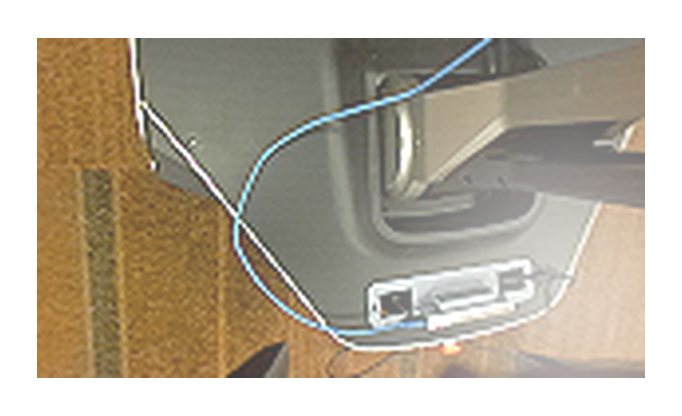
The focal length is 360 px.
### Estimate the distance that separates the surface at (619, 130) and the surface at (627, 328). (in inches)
Somewhere around 40.8 inches.

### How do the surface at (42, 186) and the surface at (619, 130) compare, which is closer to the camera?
Looks like the surface at (619, 130).

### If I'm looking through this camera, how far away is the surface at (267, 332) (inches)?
It's roughly 29.3 inches from the lens.

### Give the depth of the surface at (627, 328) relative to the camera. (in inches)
Its depth is about 38.3 inches.

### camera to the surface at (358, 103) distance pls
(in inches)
Roughly 14.2 inches.

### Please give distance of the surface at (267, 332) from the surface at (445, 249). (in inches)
approx 18.3 inches

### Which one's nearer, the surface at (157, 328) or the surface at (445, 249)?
The surface at (445, 249).

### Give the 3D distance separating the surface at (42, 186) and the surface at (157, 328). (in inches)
It comes to 12.6 inches.

